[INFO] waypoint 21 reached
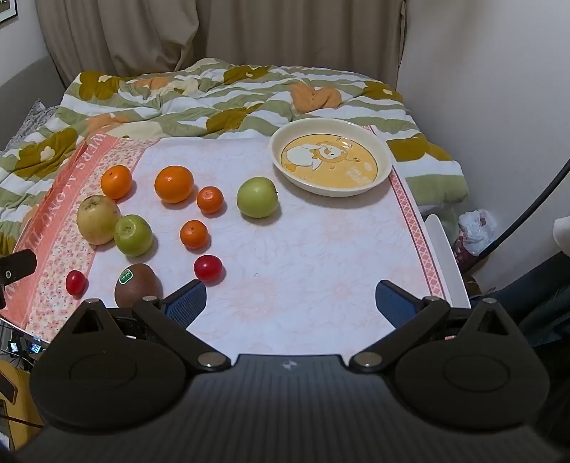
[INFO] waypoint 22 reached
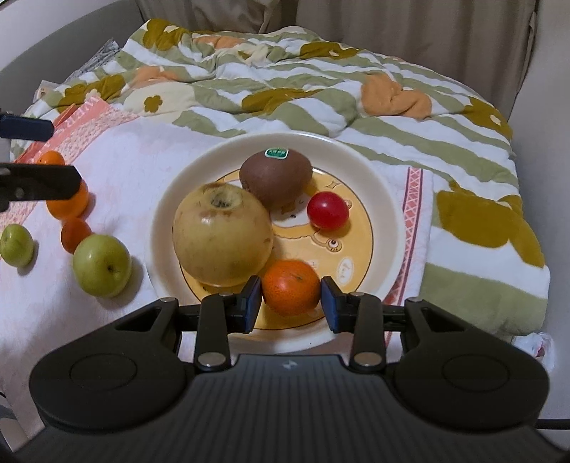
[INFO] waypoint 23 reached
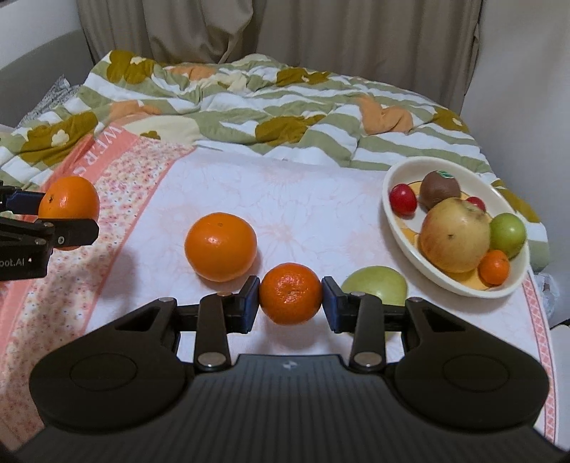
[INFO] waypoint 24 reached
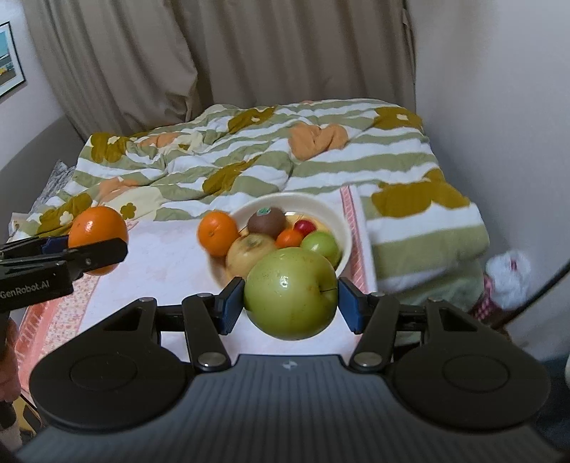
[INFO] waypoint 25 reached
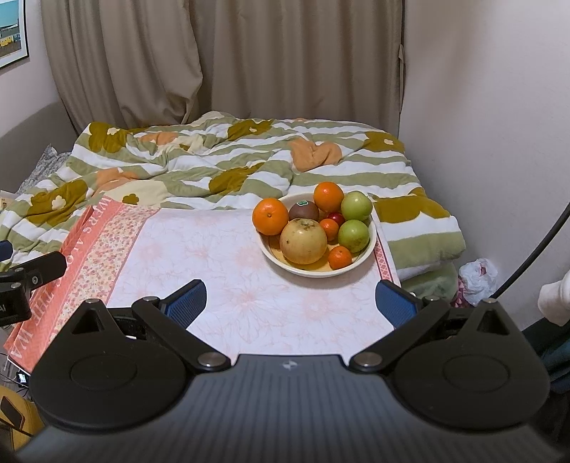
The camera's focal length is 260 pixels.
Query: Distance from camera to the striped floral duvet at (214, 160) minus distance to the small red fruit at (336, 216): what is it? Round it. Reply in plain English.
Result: In this image, the striped floral duvet at (214, 160) is behind the small red fruit at (336, 216) by roughly 60cm.
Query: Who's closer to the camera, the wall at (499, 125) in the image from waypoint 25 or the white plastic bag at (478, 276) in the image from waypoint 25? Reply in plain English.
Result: Depth-wise, of the wall at (499, 125) in the image from waypoint 25 and the white plastic bag at (478, 276) in the image from waypoint 25, the nearer is the wall.
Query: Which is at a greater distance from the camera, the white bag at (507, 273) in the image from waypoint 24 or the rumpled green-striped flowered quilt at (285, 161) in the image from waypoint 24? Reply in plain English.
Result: Of the pair the white bag at (507, 273) in the image from waypoint 24 and the rumpled green-striped flowered quilt at (285, 161) in the image from waypoint 24, the one farther out is the rumpled green-striped flowered quilt.
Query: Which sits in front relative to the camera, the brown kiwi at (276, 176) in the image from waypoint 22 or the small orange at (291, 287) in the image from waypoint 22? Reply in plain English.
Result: Comparing the brown kiwi at (276, 176) in the image from waypoint 22 with the small orange at (291, 287) in the image from waypoint 22, the nearer to the camera is the small orange.
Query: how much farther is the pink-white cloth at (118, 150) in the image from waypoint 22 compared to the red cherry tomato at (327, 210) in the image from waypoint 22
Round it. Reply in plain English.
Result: Along the optical axis, the pink-white cloth at (118, 150) in the image from waypoint 22 is offset behind the red cherry tomato at (327, 210) in the image from waypoint 22 by 11cm.
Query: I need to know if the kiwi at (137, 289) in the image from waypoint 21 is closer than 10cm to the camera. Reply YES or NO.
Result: NO.
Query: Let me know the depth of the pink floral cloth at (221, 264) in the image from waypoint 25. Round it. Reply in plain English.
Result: The range from the camera to the pink floral cloth at (221, 264) in the image from waypoint 25 is 43cm.
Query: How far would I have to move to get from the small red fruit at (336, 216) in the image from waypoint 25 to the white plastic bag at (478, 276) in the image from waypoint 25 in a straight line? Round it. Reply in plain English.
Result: The small red fruit at (336, 216) in the image from waypoint 25 and the white plastic bag at (478, 276) in the image from waypoint 25 sit about 59cm from each other.
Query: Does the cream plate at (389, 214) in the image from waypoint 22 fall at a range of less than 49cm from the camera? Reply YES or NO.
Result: YES.
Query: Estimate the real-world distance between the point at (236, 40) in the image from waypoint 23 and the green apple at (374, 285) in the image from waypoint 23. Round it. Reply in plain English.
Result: Going straight from the point at (236, 40) in the image from waypoint 23 to the green apple at (374, 285) in the image from waypoint 23 covers 127cm.
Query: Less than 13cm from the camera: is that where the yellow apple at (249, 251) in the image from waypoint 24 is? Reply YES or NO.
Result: NO.
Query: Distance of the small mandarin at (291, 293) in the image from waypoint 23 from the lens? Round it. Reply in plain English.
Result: The z-distance from the camera to the small mandarin at (291, 293) in the image from waypoint 23 is 13cm.
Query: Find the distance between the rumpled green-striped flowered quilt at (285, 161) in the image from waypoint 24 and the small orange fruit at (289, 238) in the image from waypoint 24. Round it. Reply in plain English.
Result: The segment joining the rumpled green-striped flowered quilt at (285, 161) in the image from waypoint 24 and the small orange fruit at (289, 238) in the image from waypoint 24 has a length of 54cm.
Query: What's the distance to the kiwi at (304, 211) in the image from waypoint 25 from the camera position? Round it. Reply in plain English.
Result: As far as I can tell, the kiwi at (304, 211) in the image from waypoint 25 is 46cm from the camera.
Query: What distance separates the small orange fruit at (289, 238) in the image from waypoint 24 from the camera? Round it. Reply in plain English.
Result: Looking through the camera, the small orange fruit at (289, 238) in the image from waypoint 24 is about 35cm away.
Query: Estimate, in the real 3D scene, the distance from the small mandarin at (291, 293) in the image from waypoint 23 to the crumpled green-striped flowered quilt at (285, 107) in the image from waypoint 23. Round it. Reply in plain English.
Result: The actual distance between the small mandarin at (291, 293) in the image from waypoint 23 and the crumpled green-striped flowered quilt at (285, 107) in the image from waypoint 23 is close to 79cm.
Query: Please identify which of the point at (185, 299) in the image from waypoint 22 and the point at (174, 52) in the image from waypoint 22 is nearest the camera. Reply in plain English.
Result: Weighing the point at (185, 299) in the image from waypoint 22 against the point at (174, 52) in the image from waypoint 22 for camera distance, the nearer is the point at (185, 299) in the image from waypoint 22.
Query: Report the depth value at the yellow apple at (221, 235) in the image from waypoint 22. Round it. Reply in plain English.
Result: The estimated depth of the yellow apple at (221, 235) in the image from waypoint 22 from the camera is 15cm.
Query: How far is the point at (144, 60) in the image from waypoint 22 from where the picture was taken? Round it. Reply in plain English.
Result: The camera is separated from the point at (144, 60) in the image from waypoint 22 by 84cm.
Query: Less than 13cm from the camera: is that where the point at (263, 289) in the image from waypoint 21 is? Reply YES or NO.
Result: NO.
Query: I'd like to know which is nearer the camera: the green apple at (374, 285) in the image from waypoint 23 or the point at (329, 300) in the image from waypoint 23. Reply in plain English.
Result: Of the point at (329, 300) in the image from waypoint 23 and the green apple at (374, 285) in the image from waypoint 23, the one nearer the lens is the point at (329, 300) in the image from waypoint 23.
